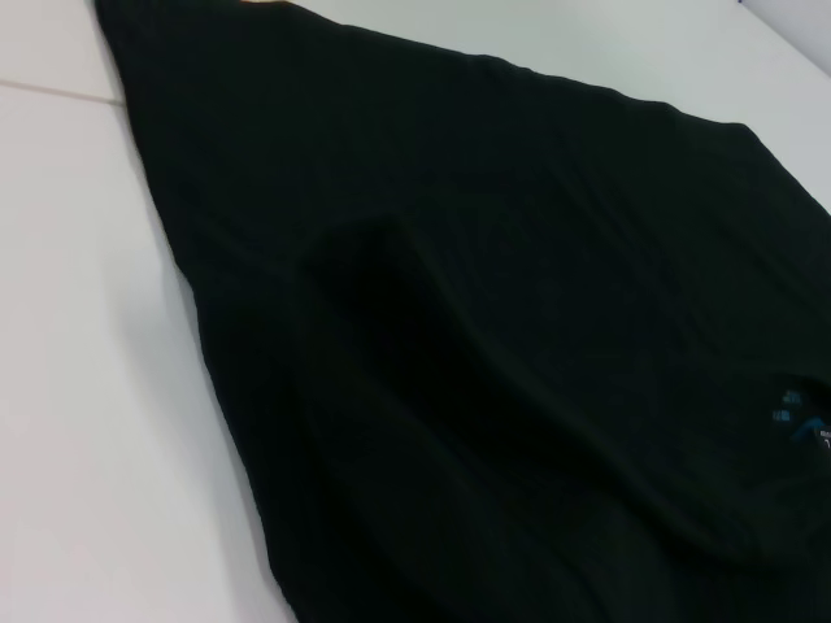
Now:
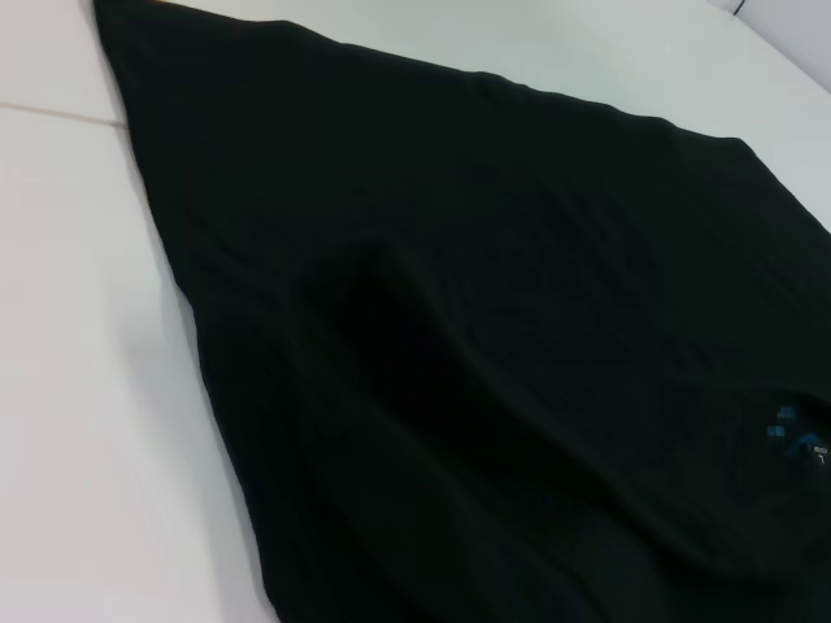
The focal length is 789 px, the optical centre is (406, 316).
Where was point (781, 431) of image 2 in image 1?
[786, 416]
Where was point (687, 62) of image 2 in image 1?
[689, 48]
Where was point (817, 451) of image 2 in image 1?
[823, 435]
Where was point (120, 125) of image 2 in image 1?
[118, 103]
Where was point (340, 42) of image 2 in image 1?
[341, 23]
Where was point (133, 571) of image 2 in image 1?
[136, 560]
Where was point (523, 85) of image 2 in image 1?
[526, 68]
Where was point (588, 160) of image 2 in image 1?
[593, 144]
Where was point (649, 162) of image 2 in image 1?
[654, 147]
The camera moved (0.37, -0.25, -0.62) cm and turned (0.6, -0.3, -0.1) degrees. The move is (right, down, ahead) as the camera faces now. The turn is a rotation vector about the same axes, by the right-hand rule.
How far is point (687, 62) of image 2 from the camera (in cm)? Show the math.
Same point in image 1: (689, 48)
Lens distortion: small
Without the rotation = (689, 48) rotated by (-0.6, 0.3, 0.1) degrees = (693, 57)
Disparity in x = 693 - 687 = 6 px, too small to triangulate
Depth ≈ 78.9 cm
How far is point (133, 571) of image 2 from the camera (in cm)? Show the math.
Same point in image 1: (136, 560)
Lens distortion: small
Without the rotation = (136, 560) rotated by (-0.6, 0.3, 0.1) degrees = (139, 568)
Disparity in x = 139 - 133 = 6 px, too small to triangulate
Depth ≈ 19.5 cm
